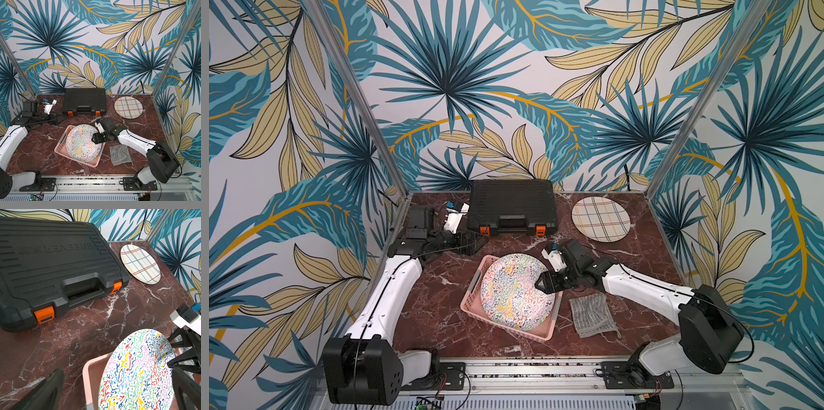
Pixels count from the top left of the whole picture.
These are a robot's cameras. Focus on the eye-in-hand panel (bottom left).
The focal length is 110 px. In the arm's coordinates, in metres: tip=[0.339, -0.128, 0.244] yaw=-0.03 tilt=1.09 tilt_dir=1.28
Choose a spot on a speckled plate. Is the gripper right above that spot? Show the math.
Speckled plate: pixel (136, 374)
Where the gripper would land: (82, 379)
Offset right in the image ~ 0.133 m
Offset up in the image ~ 0.012 m
Image right, in the arm's axes = (cos(yaw), sin(yaw)) = (cos(-0.03), sin(-0.03)) = (1.000, -0.030)
Image up, in the arm's axes = (-sin(yaw), cos(yaw)) = (0.030, 1.000)
Move = offset right * image right + offset up * image up = 0.133 * (1.000, -0.030) + 0.012 * (0.030, 1.000) = (0.133, 0.008) m
New position = tip + move = (0.339, -0.128) + (0.133, 0.008) = (0.472, -0.120) m
Distance to move = sqrt(0.133**2 + 0.008**2) = 0.133 m
Lined up (within 0.02 m)? 0.133 >= 0.02, so no
